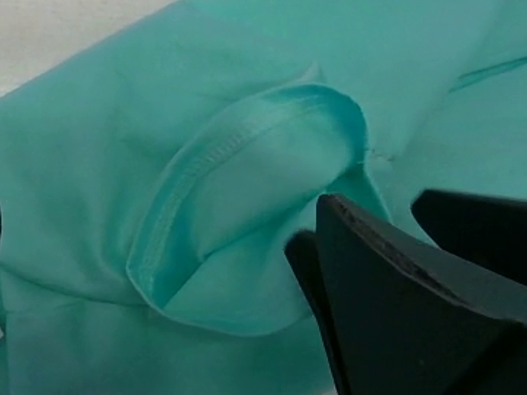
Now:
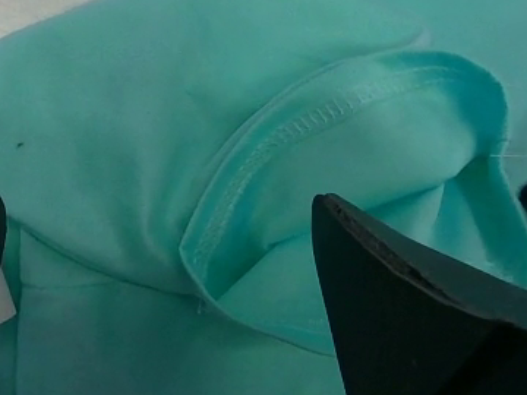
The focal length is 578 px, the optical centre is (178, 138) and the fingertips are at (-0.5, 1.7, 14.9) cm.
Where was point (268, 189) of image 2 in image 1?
[197, 210]
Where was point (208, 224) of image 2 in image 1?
[148, 245]
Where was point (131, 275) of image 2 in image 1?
[93, 294]
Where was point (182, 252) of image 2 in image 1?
[128, 271]
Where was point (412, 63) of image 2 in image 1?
[292, 96]
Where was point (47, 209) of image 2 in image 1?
[20, 250]
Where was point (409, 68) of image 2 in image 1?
[290, 100]
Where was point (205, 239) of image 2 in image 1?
[147, 257]
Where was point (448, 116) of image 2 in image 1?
[329, 133]
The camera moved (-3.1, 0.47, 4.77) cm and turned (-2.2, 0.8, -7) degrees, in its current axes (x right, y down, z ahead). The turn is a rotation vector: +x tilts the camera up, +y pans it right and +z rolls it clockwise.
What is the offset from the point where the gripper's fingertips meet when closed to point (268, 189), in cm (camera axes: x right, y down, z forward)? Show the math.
Same point in image 1: (197, 210)
Lens distortion: small
Without the rotation = (197, 210) rotated by (2.2, -0.8, 7) degrees = (181, 189)
Disparity in x = 181 - 268 = -87 px
Pixels from centre = 181 - 178 = 3 px
Depth = (focal length · move right - pixels from centre · move ahead) / disparity = (578 · (-3.1) - 3 · 4.77) / (-87) = (-1791.8 - 14.31) / (-87) = -1806.11 / (-87) = 20.8 cm
Right of the camera = (x - centre x) · depth / focal length = (268 - 178) · 20.8 / 578 = 3.2 cm
Down from the camera = (y - centre y) · depth / focal length = (189 - 138) · 20.8 / 578 = 1.8 cm
Offset = (right, down, depth) - fingertips = (3.2, 1.8, 20.8) - (-0.5, 1.7, 14.9) = (3.7, 0.1, 5.9) cm
Between the fingers? no
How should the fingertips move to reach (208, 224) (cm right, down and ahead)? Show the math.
Same point in image 1: (148, 245)
Lens distortion: small
Without the rotation = (148, 245) rotated by (2.2, -0.8, 7) degrees = (129, 217)
Disparity in x = 129 - 208 = -79 px
Pixels from centre = 129 - 178 = -49 px
Depth = (focal length · move right - pixels from centre · move ahead) / disparity = (578 · (-3.1) - (-49) · 4.77) / (-79) = (-1791.8 - (-233.73)) / (-79) = -1558.07 / (-79) = 19.7 cm
Right of the camera = (x - centre x) · depth / focal length = (208 - 178) · 19.7 / 578 = 1.0 cm
Down from the camera = (y - centre y) · depth / focal length = (224 - 138) · 19.7 / 578 = 2.9 cm
Offset = (right, down, depth) - fingertips = (1.0, 2.9, 19.7) - (-0.5, 1.7, 14.9) = (1.5, 1.2, 4.8) cm
Between the fingers? no
